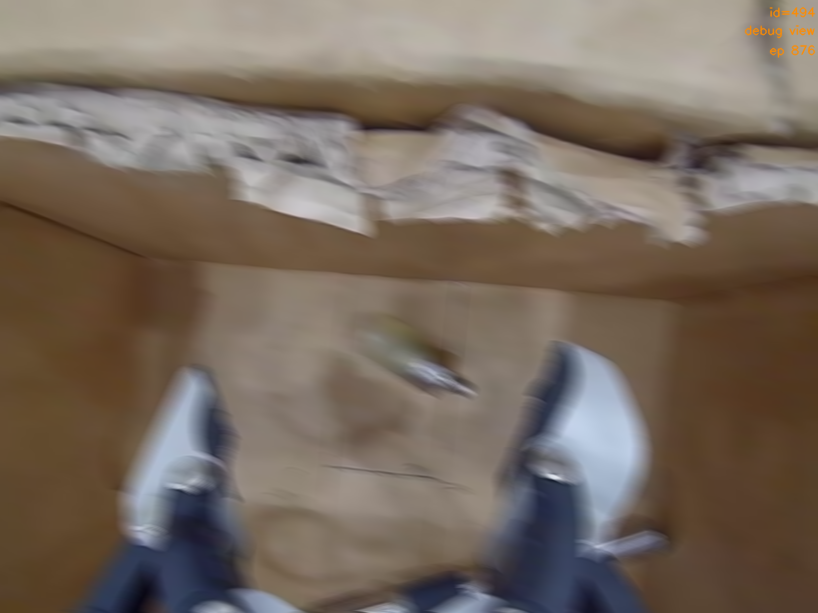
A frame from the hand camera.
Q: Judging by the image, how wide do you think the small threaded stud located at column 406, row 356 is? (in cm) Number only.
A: 2.6
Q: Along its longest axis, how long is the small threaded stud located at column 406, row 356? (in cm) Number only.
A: 7.0
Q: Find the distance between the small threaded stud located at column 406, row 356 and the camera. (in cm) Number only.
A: 21.1
